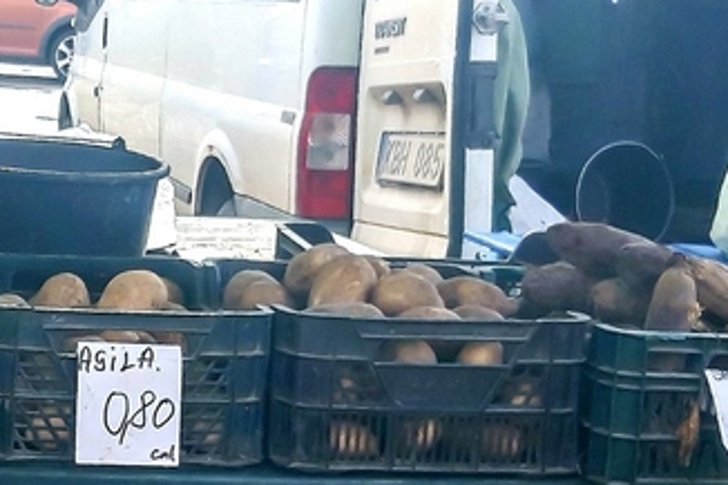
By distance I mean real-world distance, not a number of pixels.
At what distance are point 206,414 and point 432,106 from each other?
3206 mm

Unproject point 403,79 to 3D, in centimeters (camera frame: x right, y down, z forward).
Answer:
(12, -49, 552)

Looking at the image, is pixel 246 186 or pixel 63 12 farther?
pixel 63 12

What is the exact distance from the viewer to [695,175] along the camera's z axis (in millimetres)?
6465

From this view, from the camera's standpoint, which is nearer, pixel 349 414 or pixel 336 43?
pixel 349 414

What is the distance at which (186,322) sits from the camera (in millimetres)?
2208

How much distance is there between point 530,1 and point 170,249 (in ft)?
10.3

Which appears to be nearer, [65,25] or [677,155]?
[677,155]

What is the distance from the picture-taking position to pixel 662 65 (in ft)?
21.2

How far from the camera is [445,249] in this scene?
514cm

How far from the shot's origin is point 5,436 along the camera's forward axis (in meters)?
2.19

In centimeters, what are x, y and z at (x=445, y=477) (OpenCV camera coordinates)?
(10, 29, 226)

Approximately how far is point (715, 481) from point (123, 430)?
75 centimetres

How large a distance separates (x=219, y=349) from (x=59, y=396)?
201 mm

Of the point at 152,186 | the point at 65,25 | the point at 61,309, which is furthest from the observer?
the point at 65,25

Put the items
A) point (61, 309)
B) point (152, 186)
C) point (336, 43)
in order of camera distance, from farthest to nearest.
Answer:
point (336, 43) → point (152, 186) → point (61, 309)

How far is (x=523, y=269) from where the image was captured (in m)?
2.83

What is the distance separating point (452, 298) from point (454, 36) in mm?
2512

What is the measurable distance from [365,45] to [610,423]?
3.76 meters

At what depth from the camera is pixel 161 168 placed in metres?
2.87

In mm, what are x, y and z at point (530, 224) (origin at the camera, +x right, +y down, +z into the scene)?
(493, -54, 5376)

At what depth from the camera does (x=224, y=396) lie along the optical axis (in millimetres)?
2236

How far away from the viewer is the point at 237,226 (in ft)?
14.1
